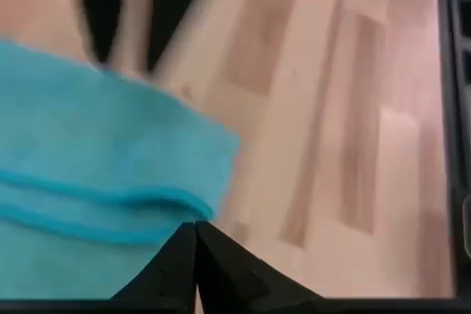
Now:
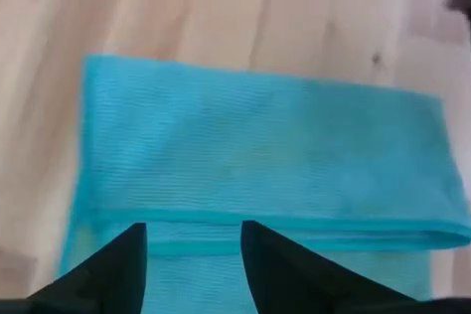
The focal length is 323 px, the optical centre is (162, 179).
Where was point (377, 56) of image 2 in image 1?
[187, 88]
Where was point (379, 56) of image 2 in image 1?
[188, 88]
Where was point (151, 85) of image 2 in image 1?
out of view
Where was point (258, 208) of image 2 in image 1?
[21, 198]
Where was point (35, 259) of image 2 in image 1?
out of view
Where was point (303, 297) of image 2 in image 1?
on the gripper
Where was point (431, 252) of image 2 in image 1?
hidden
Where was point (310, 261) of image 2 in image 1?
on the gripper
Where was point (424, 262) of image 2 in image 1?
hidden
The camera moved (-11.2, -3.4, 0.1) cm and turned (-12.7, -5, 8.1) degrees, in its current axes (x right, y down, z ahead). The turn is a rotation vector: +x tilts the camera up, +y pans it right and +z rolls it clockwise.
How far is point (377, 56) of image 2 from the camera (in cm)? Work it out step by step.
Same point in image 1: (187, 88)
Lens distortion: small
Corrected for the turn = (187, 88) rotated by (12.7, 5, -8.1) degrees = (199, -2)
Parallax in x = 199 - 377 = -178 px
Pixels from centre = 199 - 162 = 37 px
Depth = (focal length · move right - pixels from centre · move ahead) / parallax = (323 · (-11.2) - 37 · 0.1) / (-178) = (-3617.6 - 3.7) / (-178) = -3621.3 / (-178) = 20.3 cm
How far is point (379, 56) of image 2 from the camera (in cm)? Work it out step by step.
Same point in image 1: (188, 88)
Lens distortion: small
Corrected for the turn = (188, 88) rotated by (12.7, 5, -8.1) degrees = (201, -2)
Parallax in x = 201 - 379 = -178 px
Pixels from centre = 201 - 162 = 39 px
Depth = (focal length · move right - pixels from centre · move ahead) / parallax = (323 · (-11.2) - 39 · 0.1) / (-178) = (-3617.6 - 3.9) / (-178) = -3621.5 / (-178) = 20.3 cm
